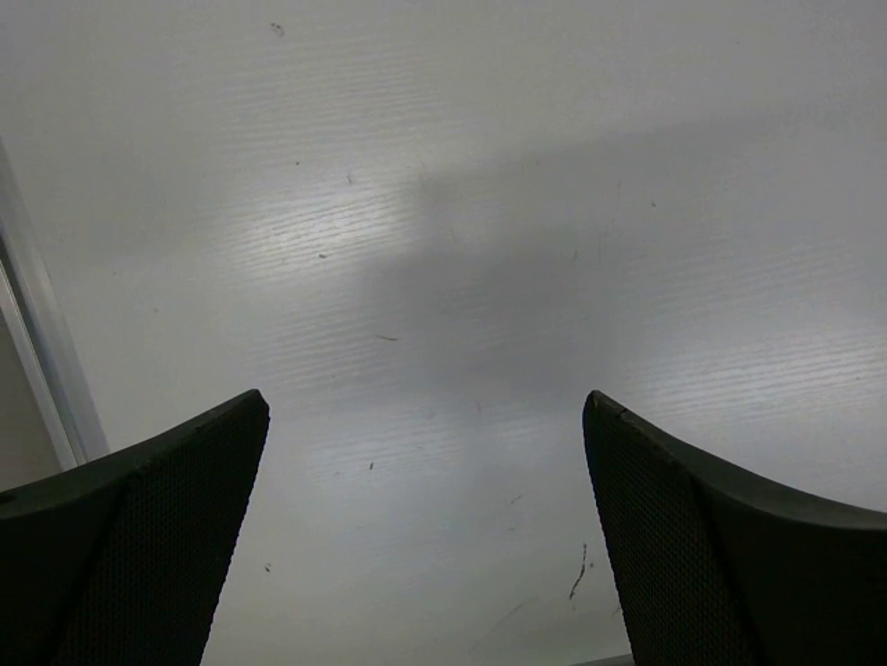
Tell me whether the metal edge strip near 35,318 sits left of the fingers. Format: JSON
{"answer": true}
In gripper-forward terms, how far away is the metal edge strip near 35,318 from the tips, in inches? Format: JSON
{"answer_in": 4.7}
